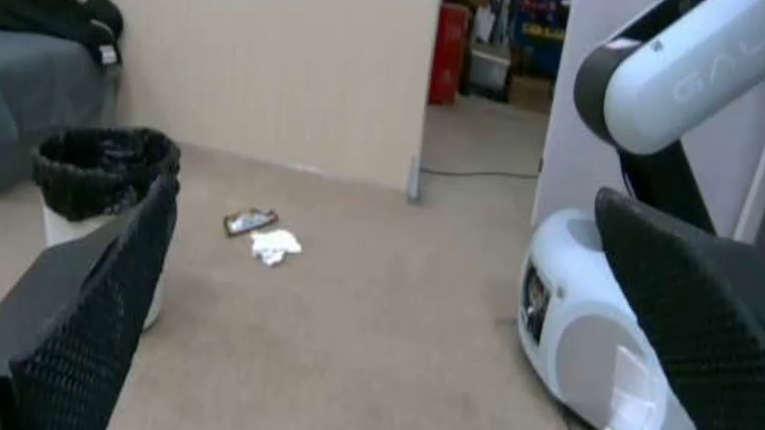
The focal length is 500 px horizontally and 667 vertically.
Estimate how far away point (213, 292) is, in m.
1.120
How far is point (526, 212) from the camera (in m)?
1.991
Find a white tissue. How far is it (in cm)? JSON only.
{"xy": [276, 244], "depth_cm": 135.2}
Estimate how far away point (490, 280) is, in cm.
140.6
